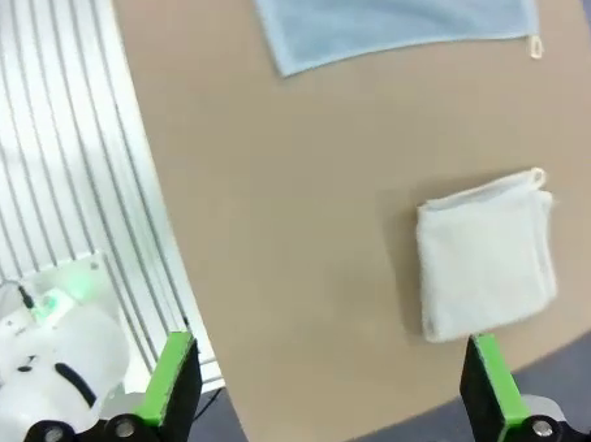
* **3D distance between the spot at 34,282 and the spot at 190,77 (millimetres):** 363
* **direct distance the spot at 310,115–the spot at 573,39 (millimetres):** 390
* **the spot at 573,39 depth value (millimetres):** 534
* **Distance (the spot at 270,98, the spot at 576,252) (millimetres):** 462
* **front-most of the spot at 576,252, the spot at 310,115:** spot at 310,115
